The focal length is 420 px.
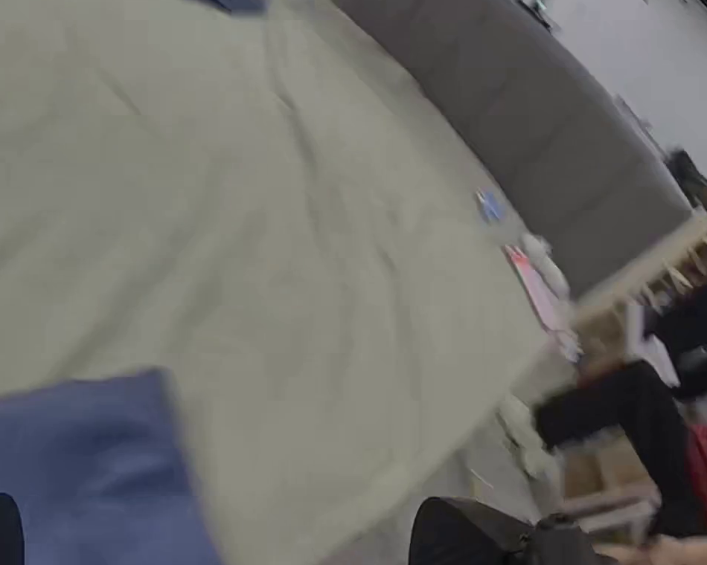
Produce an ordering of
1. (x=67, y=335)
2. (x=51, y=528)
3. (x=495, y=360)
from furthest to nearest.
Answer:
(x=495, y=360) > (x=67, y=335) > (x=51, y=528)

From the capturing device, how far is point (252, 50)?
2.076 ft

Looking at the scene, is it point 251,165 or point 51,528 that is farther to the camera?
point 251,165

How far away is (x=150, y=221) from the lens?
0.298m

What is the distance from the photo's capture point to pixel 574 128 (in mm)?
861

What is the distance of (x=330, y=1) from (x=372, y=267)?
1.117 m

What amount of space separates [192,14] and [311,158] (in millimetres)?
382

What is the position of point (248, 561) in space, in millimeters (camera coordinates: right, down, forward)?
(-52, 166, 210)

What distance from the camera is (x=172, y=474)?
204 mm

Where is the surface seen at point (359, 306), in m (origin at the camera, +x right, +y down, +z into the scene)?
(0.006, 0.023, 0.407)

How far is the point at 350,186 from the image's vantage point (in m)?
0.535

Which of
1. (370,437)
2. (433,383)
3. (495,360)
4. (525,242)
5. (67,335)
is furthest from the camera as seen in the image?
(525,242)

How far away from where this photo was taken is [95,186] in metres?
0.281

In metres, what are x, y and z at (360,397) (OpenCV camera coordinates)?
(0.008, 0.094, 0.344)

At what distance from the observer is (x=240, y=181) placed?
398 millimetres

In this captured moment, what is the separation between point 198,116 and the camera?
1.384 ft

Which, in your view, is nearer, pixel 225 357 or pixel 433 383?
pixel 225 357

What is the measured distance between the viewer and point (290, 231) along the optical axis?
0.403 metres

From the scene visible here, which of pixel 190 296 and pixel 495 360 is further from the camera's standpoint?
pixel 495 360

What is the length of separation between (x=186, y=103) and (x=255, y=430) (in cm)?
36.1

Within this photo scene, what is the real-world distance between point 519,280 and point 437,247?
0.828 ft

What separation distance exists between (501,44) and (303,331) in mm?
934

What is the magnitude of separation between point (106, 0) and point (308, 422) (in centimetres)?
65.2
